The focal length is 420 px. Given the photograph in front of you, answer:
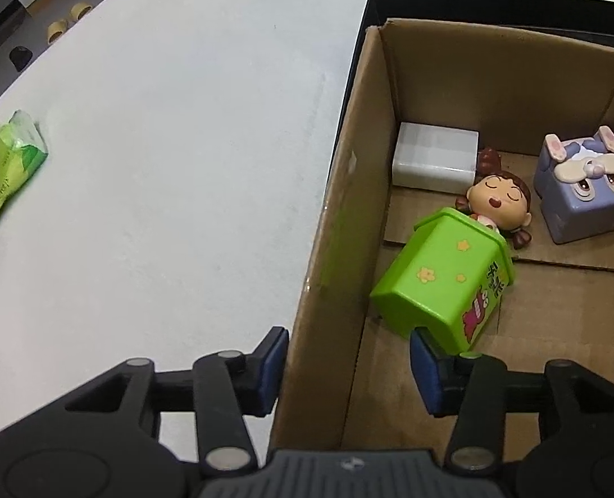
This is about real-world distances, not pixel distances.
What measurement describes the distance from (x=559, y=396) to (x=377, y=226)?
14.9 cm

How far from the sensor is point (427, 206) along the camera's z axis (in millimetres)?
230

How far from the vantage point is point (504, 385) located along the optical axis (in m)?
0.083

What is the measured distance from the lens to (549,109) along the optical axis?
7.19 inches

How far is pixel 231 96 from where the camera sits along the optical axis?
33.0 centimetres

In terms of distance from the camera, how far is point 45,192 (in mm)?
380

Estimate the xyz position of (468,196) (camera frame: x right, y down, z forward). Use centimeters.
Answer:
(8.3, -2.7, 20.4)

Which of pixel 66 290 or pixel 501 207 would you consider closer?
pixel 501 207

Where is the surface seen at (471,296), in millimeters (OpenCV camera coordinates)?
(68, 20, 164)

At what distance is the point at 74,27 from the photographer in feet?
1.714

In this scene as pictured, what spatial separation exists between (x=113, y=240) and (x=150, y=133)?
0.103m

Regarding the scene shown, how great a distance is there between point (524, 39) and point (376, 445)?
0.210 meters

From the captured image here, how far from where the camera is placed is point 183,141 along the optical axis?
0.328 m

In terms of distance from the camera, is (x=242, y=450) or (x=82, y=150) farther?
(x=82, y=150)

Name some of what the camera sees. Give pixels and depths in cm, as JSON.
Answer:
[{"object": "white block", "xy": [435, 155], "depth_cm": 21.7}, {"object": "cardboard box", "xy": [524, 60], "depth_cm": 16.1}, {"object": "purple bunny cube", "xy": [586, 189], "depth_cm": 16.7}, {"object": "black tray", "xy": [524, 7], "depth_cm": 24.7}, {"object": "green tissue pack", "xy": [4, 166], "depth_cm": 38.7}]

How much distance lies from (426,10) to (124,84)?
313 mm

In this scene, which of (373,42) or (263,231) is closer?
(373,42)

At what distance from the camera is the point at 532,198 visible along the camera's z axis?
0.695 feet
